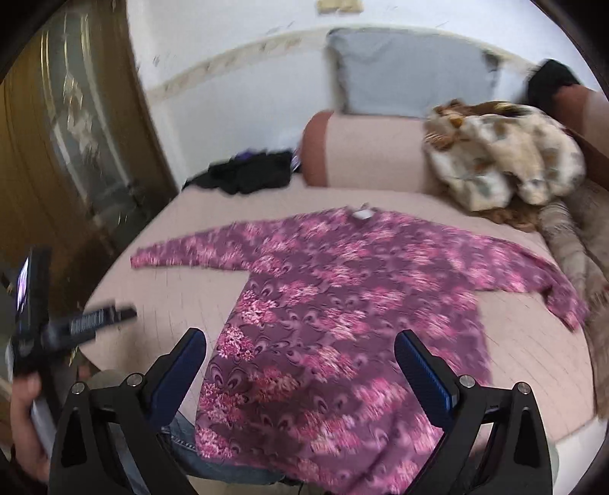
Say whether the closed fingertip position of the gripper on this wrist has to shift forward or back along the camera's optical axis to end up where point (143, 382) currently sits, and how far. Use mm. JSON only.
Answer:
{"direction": "back", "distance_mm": 66}

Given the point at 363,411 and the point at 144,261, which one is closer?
the point at 363,411

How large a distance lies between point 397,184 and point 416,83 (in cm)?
39.2

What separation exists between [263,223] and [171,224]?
0.340 meters

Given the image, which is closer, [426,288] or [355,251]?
[426,288]

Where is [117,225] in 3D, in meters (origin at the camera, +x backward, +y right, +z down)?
(-0.831, -0.865, -0.160)

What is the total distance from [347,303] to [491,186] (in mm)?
508

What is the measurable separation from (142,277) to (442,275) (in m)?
0.648

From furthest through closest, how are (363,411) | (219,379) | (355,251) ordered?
(355,251), (219,379), (363,411)

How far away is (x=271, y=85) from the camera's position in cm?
76.3

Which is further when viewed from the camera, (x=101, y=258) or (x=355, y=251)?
(x=101, y=258)

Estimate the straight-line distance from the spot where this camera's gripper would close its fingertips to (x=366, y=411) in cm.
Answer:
17.7

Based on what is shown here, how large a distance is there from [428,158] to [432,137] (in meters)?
0.067

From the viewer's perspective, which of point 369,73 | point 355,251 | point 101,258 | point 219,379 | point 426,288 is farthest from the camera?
point 101,258

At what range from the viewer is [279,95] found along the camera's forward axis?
31.27 inches

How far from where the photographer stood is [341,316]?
1.019 feet

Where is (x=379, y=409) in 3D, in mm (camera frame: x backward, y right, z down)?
(-216, 89, 172)

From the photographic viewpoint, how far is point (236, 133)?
3.121 ft

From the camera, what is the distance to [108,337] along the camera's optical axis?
34.7 cm

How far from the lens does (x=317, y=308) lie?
0.324 meters

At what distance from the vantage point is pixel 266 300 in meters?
0.358

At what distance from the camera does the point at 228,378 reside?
0.263 m

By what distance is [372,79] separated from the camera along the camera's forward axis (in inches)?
23.23

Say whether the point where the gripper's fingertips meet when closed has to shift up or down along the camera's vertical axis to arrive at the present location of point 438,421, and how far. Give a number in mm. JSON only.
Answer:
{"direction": "down", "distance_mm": 24}

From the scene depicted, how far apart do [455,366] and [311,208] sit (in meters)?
0.475

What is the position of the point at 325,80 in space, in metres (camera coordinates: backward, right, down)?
(-0.716, 0.092, -0.704)

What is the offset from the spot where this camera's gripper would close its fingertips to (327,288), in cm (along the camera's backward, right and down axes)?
(-22.7, 3.8, 0.8)
